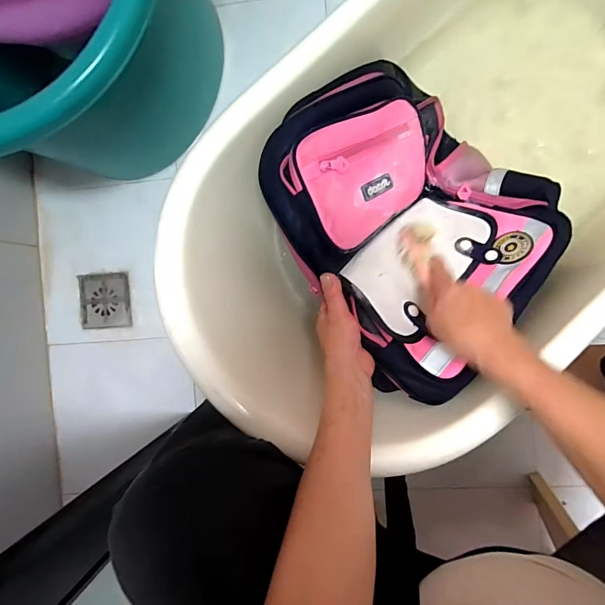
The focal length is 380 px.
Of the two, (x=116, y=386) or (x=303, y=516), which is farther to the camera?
(x=116, y=386)

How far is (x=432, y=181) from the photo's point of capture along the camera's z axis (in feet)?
1.847

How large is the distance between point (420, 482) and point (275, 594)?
64.0 cm

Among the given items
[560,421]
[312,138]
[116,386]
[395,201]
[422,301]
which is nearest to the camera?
[560,421]

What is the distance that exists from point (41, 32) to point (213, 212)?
1.010 ft

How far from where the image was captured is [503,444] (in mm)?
791

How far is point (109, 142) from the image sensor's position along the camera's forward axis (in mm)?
667

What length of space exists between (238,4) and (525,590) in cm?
91.0

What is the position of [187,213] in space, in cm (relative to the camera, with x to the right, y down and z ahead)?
(-12.4, -9.6, 41.1)

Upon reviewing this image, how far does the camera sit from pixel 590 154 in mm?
563

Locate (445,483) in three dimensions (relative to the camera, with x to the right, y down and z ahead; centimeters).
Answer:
(30.9, 38.9, 82.1)

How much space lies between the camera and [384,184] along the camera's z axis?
0.490 m

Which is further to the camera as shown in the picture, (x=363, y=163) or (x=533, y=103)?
(x=533, y=103)

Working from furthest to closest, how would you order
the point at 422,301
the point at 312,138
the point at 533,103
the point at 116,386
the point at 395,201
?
the point at 116,386, the point at 533,103, the point at 395,201, the point at 422,301, the point at 312,138

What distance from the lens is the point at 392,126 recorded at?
1.608 ft

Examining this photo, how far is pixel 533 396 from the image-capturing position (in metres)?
0.301

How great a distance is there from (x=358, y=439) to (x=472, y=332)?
0.147 metres

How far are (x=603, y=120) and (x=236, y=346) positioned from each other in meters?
0.658

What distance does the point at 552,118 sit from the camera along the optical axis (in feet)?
1.884

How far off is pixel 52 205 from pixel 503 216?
0.794 m

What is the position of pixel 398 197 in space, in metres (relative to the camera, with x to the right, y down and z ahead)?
(0.128, -0.140, 0.509)

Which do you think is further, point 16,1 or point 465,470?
point 465,470

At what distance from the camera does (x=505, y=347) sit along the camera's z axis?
323mm
